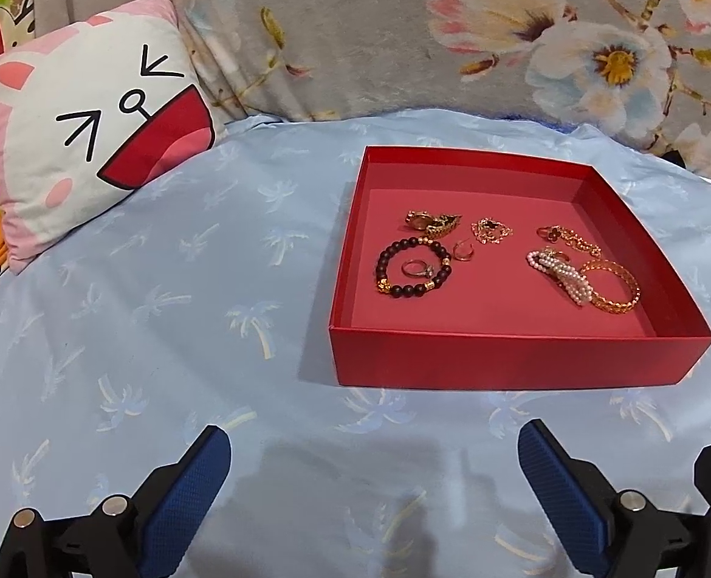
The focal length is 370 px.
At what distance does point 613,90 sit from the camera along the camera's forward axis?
0.383 meters

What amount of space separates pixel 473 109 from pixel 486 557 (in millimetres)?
542

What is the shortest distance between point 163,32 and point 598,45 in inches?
24.17

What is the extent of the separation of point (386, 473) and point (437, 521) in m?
0.036

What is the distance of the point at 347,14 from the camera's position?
40.7cm

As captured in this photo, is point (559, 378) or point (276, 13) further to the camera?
point (276, 13)

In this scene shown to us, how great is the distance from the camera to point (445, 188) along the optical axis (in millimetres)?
371

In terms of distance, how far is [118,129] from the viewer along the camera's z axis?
0.373 meters

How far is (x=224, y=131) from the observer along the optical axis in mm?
513

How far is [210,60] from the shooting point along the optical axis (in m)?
0.496

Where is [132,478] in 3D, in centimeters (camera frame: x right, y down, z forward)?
(-12.8, 10.4, 16.4)

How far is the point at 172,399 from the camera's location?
20.5cm

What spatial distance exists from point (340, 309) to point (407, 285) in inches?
2.88

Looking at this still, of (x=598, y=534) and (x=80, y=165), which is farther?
(x=80, y=165)

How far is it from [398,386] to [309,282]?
0.367 feet

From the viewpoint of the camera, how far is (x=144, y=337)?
0.802 ft

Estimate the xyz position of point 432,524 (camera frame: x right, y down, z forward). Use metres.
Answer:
(0.036, 0.110, 0.148)

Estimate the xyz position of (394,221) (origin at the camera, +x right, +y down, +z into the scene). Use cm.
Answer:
(3.5, -6.1, 33.4)

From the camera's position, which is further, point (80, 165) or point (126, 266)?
point (80, 165)

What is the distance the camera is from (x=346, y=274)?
0.227 metres

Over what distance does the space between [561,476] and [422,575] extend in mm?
102

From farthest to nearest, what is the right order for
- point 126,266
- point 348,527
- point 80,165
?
point 80,165, point 126,266, point 348,527

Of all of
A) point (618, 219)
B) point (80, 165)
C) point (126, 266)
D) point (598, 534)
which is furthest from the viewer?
point (80, 165)
